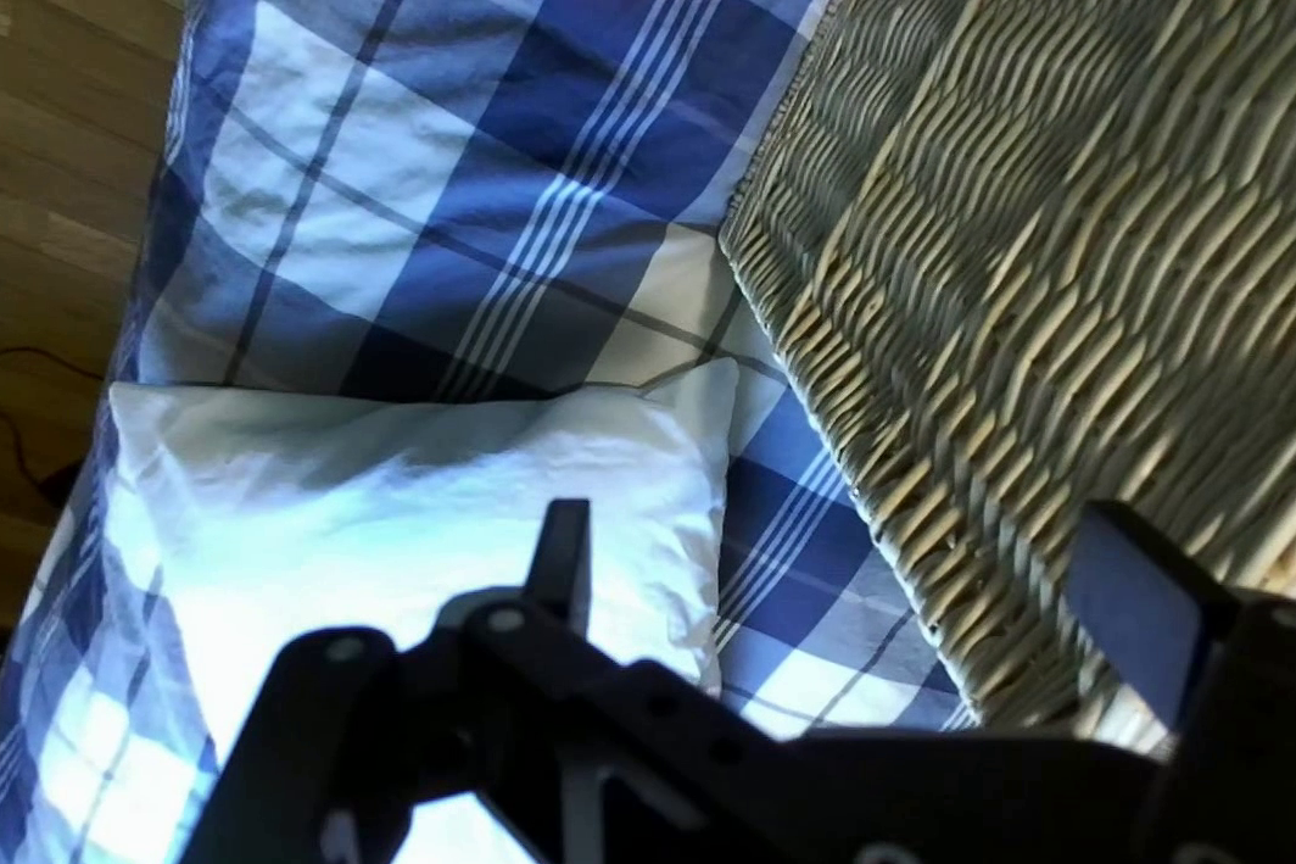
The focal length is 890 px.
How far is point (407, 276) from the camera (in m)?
0.618
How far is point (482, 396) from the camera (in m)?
0.667
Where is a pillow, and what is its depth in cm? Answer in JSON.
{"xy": [313, 513], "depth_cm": 61.3}
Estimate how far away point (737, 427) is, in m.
0.732
